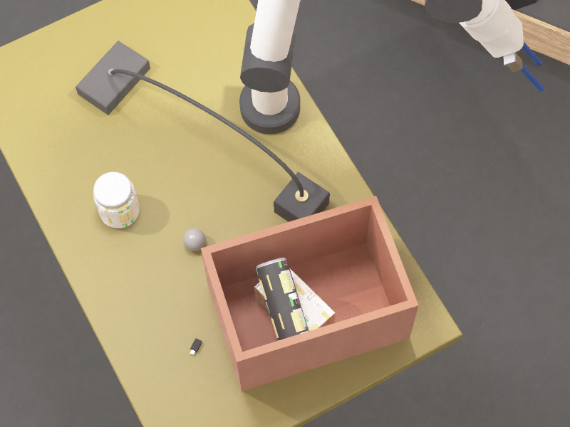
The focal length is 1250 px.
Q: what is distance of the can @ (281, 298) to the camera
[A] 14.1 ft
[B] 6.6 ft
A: B
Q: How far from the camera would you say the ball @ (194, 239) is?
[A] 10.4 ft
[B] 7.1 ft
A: B
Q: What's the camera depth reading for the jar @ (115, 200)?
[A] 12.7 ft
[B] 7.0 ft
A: B
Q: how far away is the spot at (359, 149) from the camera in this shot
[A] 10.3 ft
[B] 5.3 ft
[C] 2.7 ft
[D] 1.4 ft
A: A
